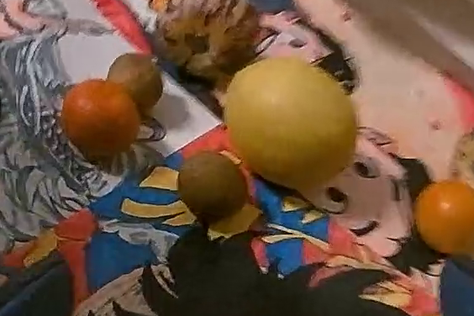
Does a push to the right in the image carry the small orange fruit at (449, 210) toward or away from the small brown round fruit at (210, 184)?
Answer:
away from
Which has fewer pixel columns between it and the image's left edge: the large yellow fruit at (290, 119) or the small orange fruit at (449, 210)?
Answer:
the large yellow fruit
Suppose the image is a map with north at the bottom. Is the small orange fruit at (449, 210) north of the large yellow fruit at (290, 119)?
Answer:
yes
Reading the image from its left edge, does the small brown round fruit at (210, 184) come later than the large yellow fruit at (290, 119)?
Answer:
no
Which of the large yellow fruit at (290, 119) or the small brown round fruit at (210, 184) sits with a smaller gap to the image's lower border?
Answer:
the small brown round fruit
